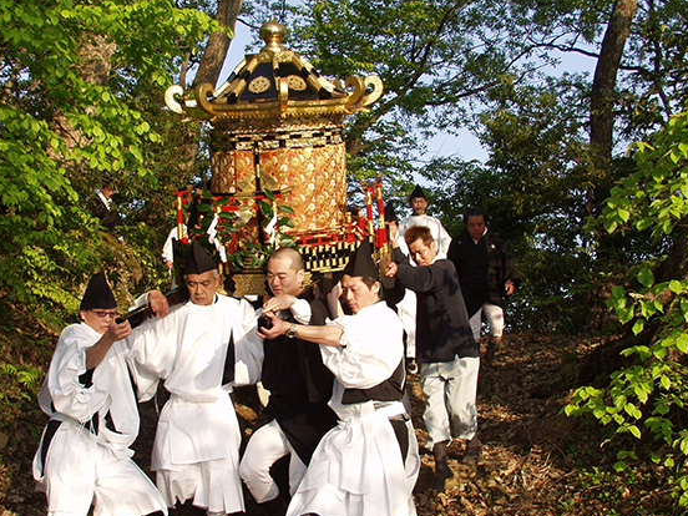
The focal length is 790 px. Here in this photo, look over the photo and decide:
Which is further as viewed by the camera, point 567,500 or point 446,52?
point 446,52

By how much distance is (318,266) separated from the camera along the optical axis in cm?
599

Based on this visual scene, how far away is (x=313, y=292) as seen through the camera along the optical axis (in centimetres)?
555

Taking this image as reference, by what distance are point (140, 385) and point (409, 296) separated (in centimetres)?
264

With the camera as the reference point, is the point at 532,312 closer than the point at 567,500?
No

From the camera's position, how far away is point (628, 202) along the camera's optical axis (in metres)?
4.97

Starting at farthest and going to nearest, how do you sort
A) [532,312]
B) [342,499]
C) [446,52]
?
[446,52]
[532,312]
[342,499]

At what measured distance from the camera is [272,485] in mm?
5411

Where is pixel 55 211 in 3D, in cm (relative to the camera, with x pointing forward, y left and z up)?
(632, 232, 38)

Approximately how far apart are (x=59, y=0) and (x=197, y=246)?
2.15 metres

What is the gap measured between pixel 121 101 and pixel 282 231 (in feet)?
8.63

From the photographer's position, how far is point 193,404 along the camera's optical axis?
17.8ft

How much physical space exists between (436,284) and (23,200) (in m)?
3.29

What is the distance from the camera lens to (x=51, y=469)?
182 inches

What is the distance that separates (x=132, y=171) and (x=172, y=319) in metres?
5.48

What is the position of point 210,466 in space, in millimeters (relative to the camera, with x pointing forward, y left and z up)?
(5311, 911, -1420)

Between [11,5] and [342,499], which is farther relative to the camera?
[11,5]

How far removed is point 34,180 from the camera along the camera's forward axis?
5828 mm

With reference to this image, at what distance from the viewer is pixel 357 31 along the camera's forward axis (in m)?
16.0

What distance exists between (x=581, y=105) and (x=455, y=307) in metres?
9.75

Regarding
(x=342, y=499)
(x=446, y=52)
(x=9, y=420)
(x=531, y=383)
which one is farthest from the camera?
(x=446, y=52)

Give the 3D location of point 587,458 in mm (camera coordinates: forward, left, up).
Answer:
(6489, -1984, -1633)

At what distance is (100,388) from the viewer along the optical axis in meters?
4.83
